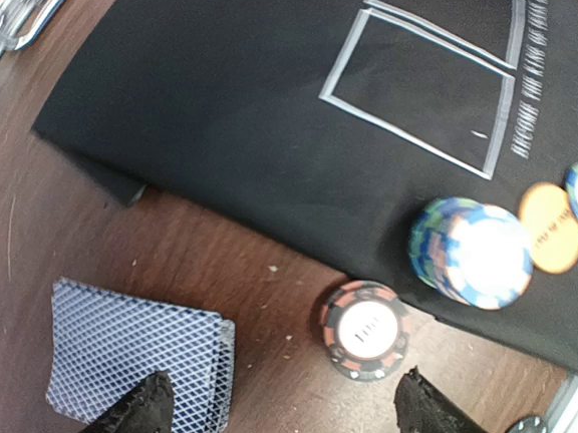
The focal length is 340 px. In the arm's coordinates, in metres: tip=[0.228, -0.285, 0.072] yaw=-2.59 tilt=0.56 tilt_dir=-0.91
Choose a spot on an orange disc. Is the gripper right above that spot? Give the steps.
Orange disc: pixel (547, 218)
Spot straight below the gripper: (294, 343)
Offset right in the image ≈ 0.140 m
Offset up in the image ≈ 0.059 m
Image right, in the arm's axes = (cos(yaw), sin(yaw)) = (cos(-2.59), sin(-2.59)) = (-0.852, -0.524)
Image up, in the arm's axes = (-sin(yaw), cos(yaw)) = (0.524, -0.852)
Move = offset right × image right + offset up × image up = 0.140 × (-0.852, -0.524) + 0.059 × (0.524, -0.852) = (-0.088, -0.124) m
Goal = tip + move = (0.228, -0.285) + (-0.088, -0.124) = (0.140, -0.409) m
Length of the move = √((-0.088)² + (-0.124)²) = 0.152 m
Lined up (within 0.02 m)? 0.152 ≥ 0.02, so no
